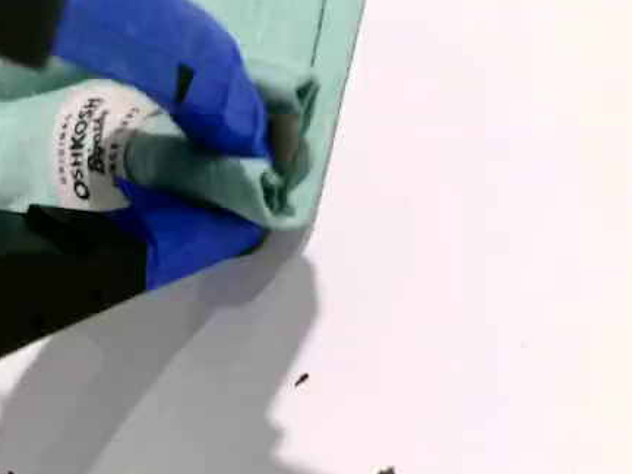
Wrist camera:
Where along the depth axis is the spot at column 31, row 401, counting from the camera (m)? Roughly is fine. Reply in plain English.
=> Depth: 0.13 m.
Where along the depth axis is the spot at column 92, row 391, counting from the camera (m)? Roughly is fine. Reply in plain English.
=> Depth: 0.13 m.
Where along the depth axis is the spot at column 413, row 266, counting from the camera (m)? Roughly is fine. Reply in plain English.
=> Depth: 0.11 m.
Where along the depth axis is the spot at column 423, row 106, counting from the camera (m)? Roughly is fine. Reply in plain English.
=> Depth: 0.12 m.
Where along the depth axis is the spot at column 335, row 394, counting from the camera (m)? Roughly is fine. Reply in plain English.
=> Depth: 0.11 m.
Where along the depth axis is the spot at column 477, row 190, counting from the camera (m)? Roughly is fine. Reply in plain English.
=> Depth: 0.11 m.
